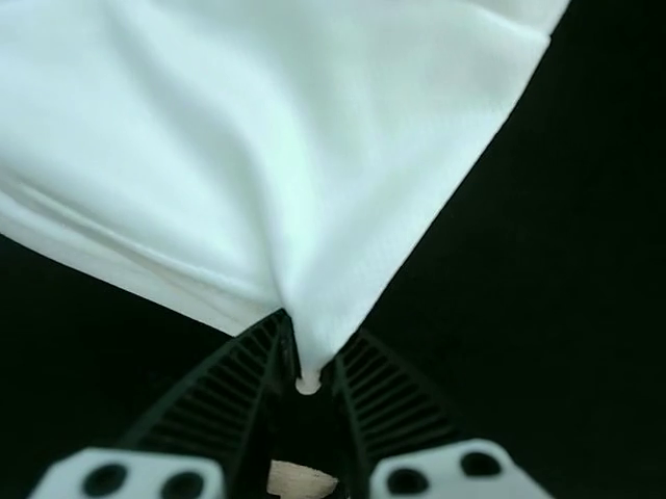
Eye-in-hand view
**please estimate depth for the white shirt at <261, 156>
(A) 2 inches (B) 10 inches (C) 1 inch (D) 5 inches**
D

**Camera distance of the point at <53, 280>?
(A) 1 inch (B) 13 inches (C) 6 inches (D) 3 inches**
C

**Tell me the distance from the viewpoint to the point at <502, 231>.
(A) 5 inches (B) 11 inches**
A

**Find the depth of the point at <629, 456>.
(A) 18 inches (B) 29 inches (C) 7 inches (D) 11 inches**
C

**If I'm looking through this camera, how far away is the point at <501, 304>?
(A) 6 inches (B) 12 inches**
A

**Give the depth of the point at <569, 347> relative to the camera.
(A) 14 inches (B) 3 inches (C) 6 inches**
C

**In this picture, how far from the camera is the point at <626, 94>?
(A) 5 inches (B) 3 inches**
A

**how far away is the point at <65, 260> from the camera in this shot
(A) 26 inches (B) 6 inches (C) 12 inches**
B

